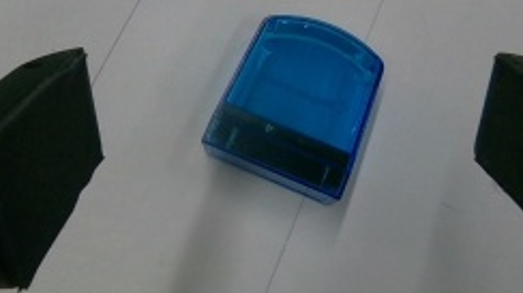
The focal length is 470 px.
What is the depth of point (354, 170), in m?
0.176
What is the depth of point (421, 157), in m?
0.178
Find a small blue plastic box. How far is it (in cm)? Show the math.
Position in the image: (296, 103)
Endpoints: (237, 74), (364, 131)
Apparent size = sqrt((364 - 237)^2 + (131 - 74)^2) = 139 px
Physical size ≈ 4.9 cm
Depth = focal length * physical size / apparent size = 470 * 4.9 / 139 = 16.6 cm
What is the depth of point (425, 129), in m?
0.181
